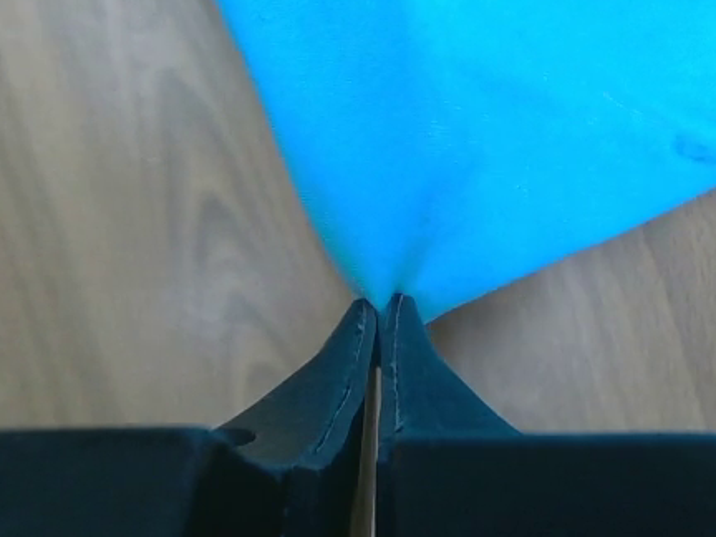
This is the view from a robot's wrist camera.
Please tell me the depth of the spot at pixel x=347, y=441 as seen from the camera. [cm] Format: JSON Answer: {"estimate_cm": 7.4}
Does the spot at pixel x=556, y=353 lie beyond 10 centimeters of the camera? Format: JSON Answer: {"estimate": true}
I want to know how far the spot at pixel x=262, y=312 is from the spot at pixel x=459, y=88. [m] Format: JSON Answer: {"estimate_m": 0.085}
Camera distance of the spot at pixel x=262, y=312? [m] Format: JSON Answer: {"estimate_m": 0.195}
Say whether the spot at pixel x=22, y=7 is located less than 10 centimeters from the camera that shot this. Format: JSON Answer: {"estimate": false}
